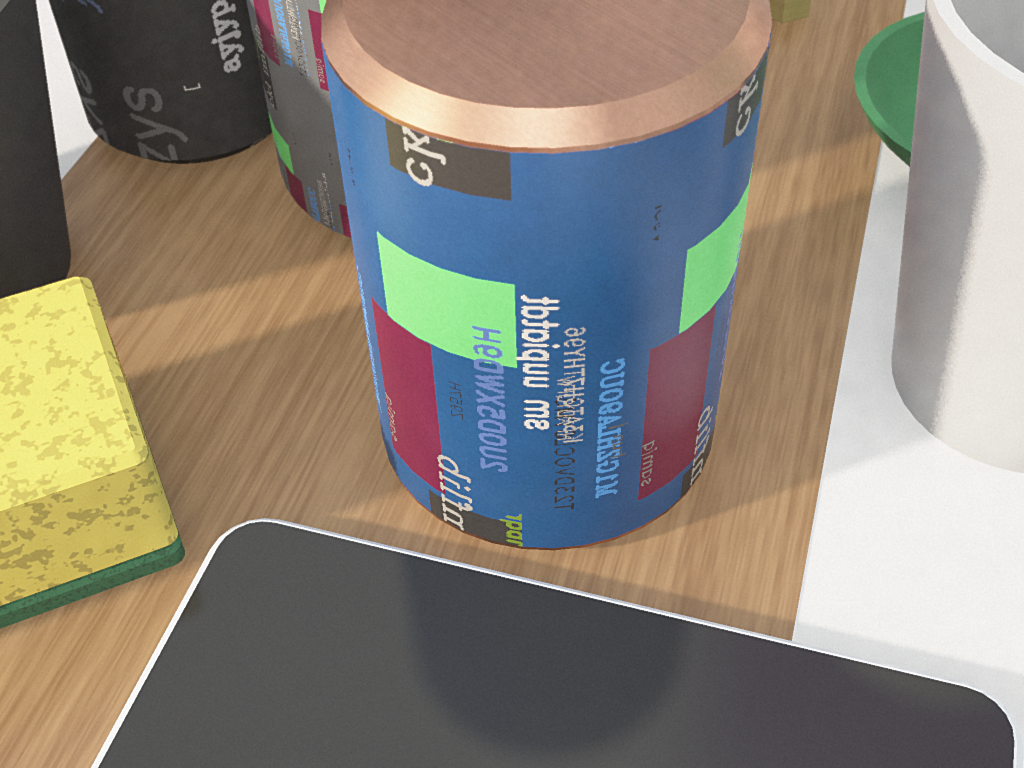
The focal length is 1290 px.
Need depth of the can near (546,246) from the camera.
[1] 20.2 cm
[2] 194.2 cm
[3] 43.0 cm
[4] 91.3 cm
1
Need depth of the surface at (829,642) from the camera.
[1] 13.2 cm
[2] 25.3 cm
2
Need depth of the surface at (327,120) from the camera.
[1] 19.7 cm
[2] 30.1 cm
2
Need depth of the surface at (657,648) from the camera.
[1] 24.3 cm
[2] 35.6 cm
1
